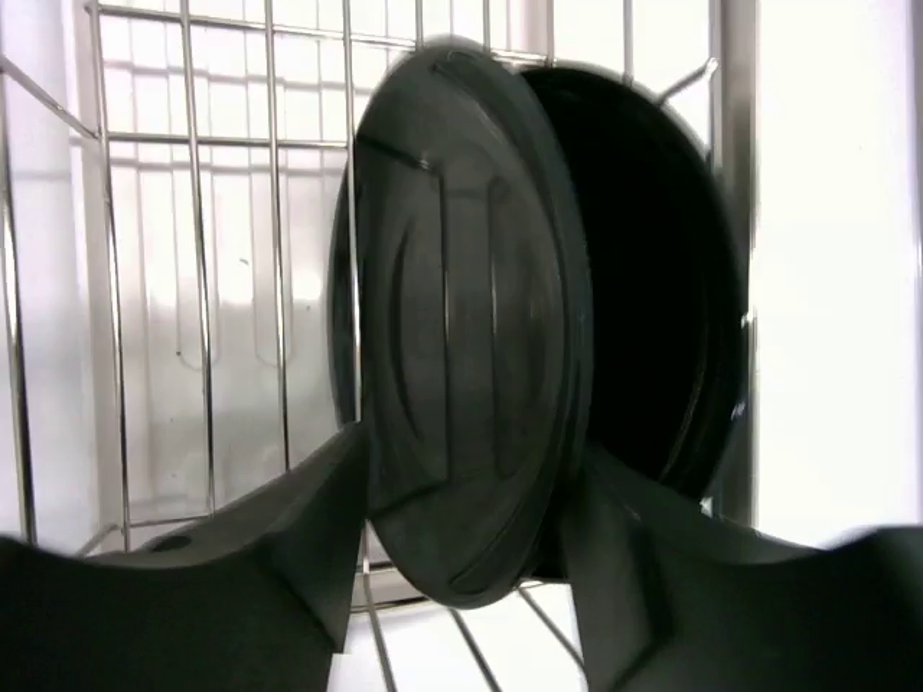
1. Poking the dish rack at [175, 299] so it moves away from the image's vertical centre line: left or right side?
right
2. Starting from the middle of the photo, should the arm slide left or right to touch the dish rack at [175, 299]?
left
